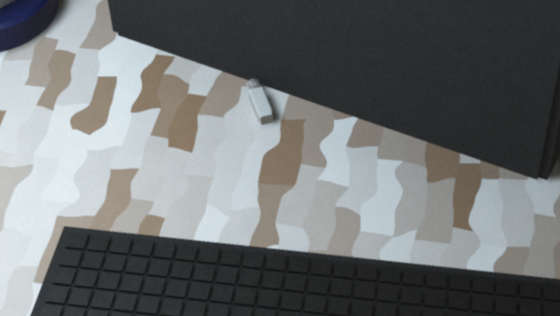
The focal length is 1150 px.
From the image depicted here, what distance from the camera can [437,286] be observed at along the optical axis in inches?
36.84

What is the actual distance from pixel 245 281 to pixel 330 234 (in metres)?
0.096

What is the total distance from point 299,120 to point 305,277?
0.660 ft

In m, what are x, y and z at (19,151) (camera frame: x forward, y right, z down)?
(1.079, -0.242, -0.006)

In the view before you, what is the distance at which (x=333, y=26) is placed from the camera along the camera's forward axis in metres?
1.029

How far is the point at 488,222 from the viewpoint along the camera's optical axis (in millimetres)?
1003

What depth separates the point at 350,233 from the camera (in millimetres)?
998

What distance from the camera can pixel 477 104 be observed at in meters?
1.008

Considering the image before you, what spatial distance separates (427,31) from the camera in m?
0.979

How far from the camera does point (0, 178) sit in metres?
1.055

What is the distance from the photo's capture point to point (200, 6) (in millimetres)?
1098

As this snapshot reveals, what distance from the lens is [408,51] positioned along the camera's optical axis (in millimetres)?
1006

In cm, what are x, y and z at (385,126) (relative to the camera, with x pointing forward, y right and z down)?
(108.5, 10.0, -3.0)

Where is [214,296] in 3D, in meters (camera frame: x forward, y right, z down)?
(0.935, -0.053, 0.112)
